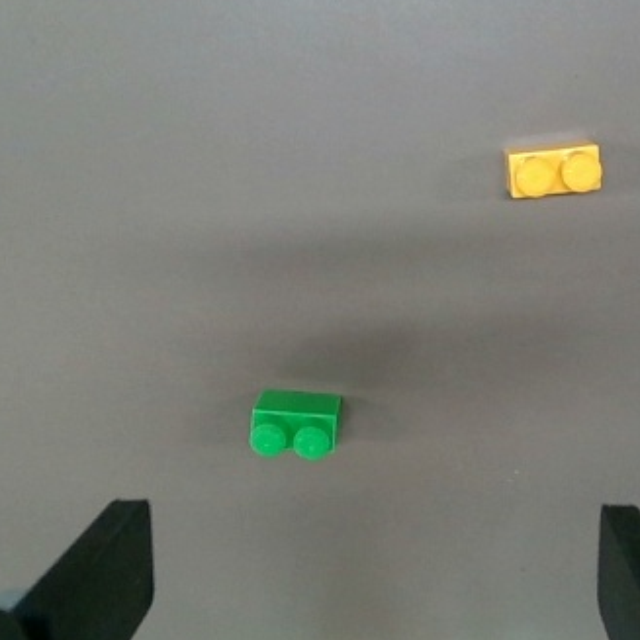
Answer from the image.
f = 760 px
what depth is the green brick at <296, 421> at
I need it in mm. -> approx. 568 mm
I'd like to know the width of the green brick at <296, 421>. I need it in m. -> approx. 0.066 m
